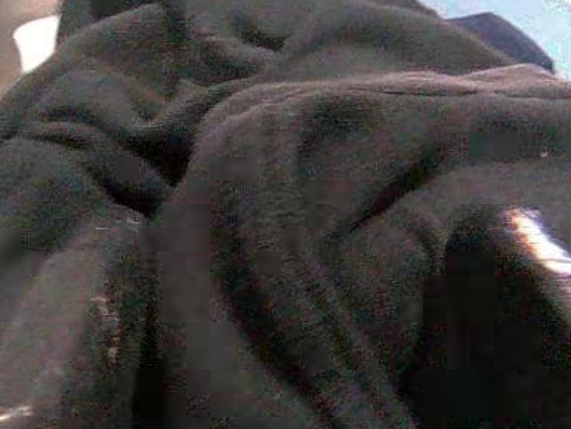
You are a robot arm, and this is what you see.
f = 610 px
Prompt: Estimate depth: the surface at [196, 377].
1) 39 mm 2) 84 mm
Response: 2) 84 mm

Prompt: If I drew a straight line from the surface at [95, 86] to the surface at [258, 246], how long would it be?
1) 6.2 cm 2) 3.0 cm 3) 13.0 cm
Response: 1) 6.2 cm

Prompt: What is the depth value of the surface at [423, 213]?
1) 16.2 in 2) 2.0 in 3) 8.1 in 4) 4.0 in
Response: 4) 4.0 in

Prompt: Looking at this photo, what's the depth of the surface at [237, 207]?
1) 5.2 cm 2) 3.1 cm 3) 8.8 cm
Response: 3) 8.8 cm

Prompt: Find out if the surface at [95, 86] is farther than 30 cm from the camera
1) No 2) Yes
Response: 1) No

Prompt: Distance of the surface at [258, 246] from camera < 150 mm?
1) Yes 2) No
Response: 1) Yes

